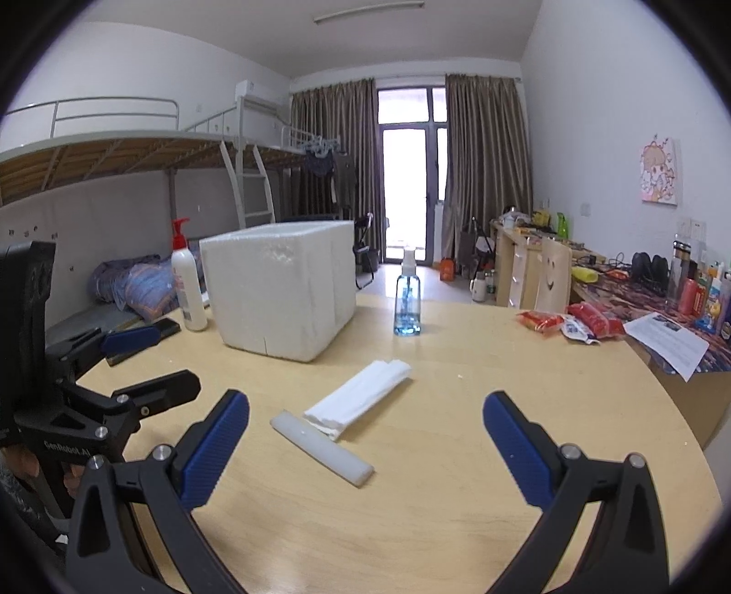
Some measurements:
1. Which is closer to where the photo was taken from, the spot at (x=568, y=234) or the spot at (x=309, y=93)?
The closer one is the spot at (x=568, y=234).
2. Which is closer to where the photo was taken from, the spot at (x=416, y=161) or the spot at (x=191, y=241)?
The closer one is the spot at (x=191, y=241).
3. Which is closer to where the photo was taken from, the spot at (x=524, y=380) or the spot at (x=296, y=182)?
The closer one is the spot at (x=524, y=380).
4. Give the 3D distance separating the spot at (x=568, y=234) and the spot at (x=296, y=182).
approx 3.60 m
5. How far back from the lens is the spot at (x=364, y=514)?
Looks like 0.16 m.
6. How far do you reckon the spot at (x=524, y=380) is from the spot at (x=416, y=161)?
Around 3.78 m, point to point.
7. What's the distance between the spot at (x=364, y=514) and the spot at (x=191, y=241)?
It's about 2.77 m.
